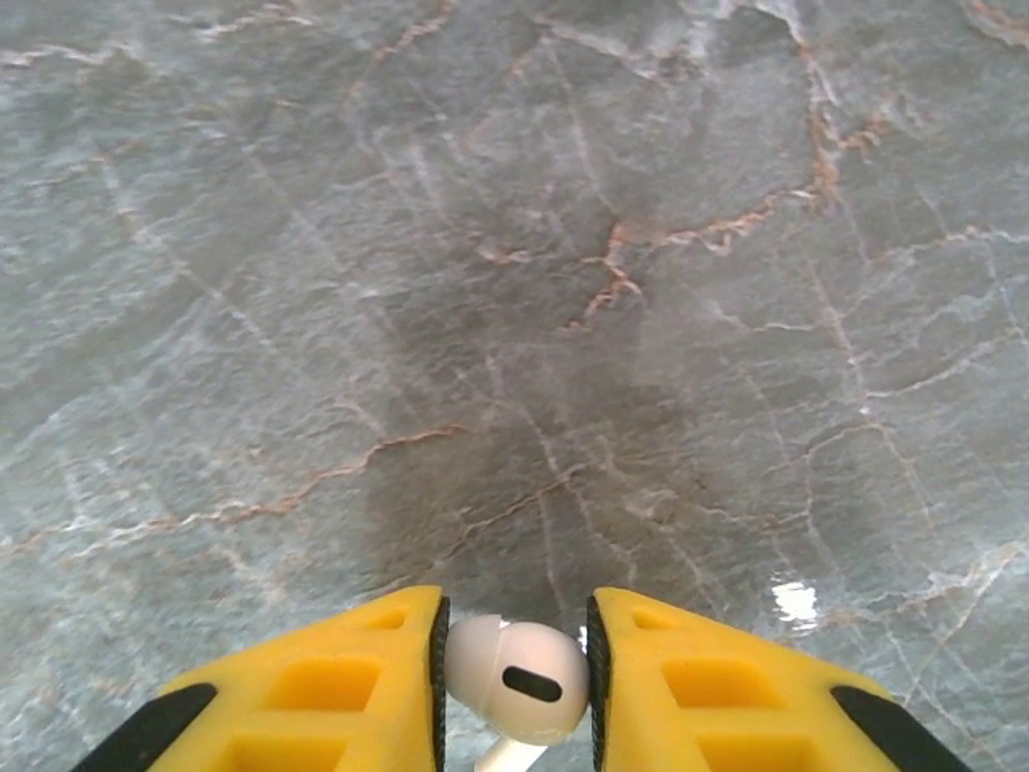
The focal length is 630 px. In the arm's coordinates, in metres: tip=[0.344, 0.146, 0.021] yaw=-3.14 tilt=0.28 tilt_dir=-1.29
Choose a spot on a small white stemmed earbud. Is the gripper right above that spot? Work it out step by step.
Small white stemmed earbud: at (520, 674)
Going straight down, the gripper lands at: (523, 617)
Gap right in the picture ≈ 0.001 m
Gap up in the picture ≈ -0.002 m
Picture right, in the arm's axes = (cos(yaw), sin(yaw)) = (cos(-3.14), sin(-3.14)) = (-1.000, -0.002)
Picture up, in the arm's axes = (-sin(yaw), cos(yaw)) = (0.002, -1.000)
Move = gap right · picture right + gap up · picture up = 0.001 · (-1.000, -0.002) + (-0.002) · (0.002, -1.000) = (-0.001, 0.002) m
Target = tip + move = (0.344, 0.146) + (-0.001, 0.002) = (0.343, 0.148) m
Length of the move = √((-0.001)² + 0.002²) = 0.002 m
Lined up (within 0.02 m)? 0.002 < 0.02, so yes
